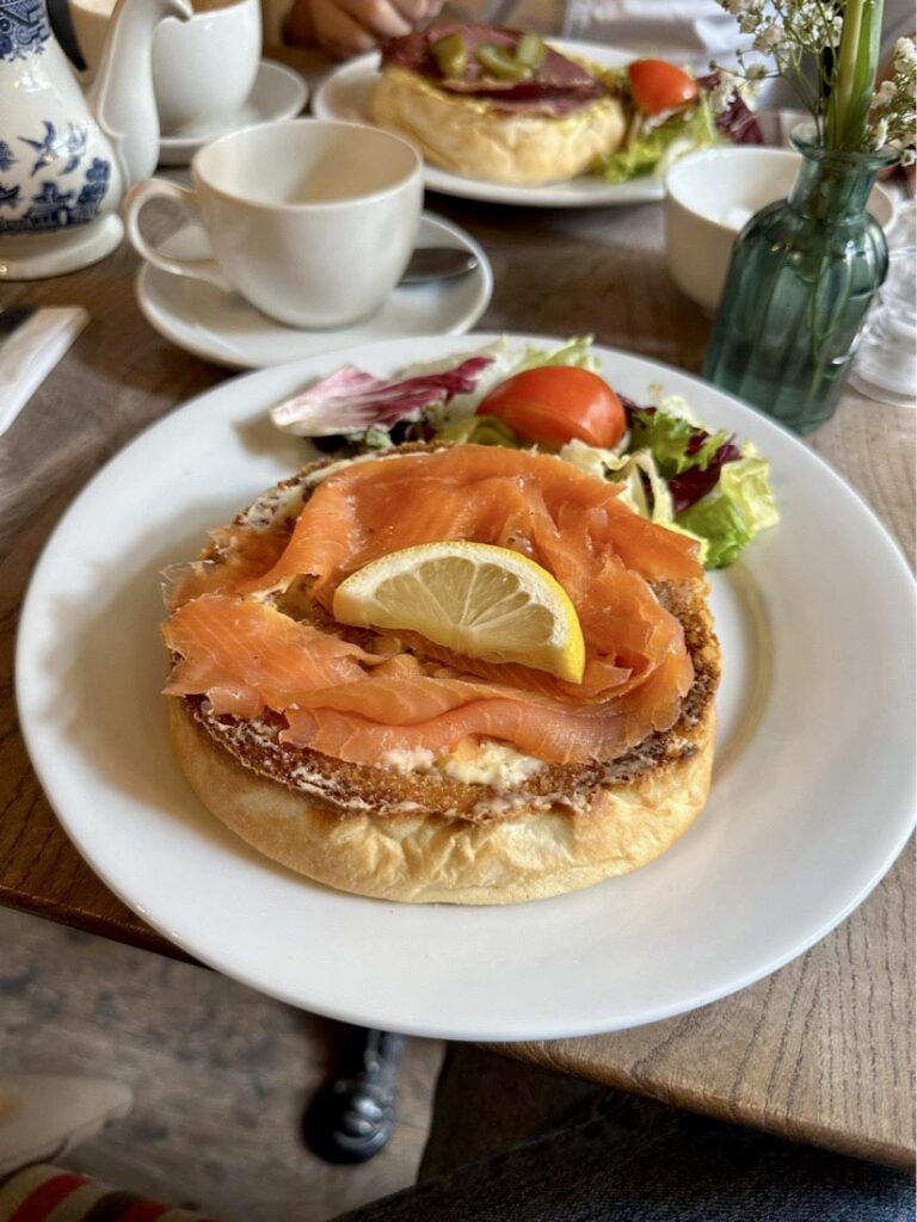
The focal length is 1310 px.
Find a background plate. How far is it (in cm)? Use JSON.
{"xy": [281, 343], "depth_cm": 52.4}
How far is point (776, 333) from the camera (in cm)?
49.6
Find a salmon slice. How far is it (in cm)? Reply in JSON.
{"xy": [413, 666], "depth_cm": 37.0}
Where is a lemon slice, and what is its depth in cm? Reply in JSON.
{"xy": [469, 604], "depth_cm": 37.1}
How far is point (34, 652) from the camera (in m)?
0.380
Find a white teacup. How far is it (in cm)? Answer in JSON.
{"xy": [299, 216], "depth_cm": 47.6}
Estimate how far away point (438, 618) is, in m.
0.372
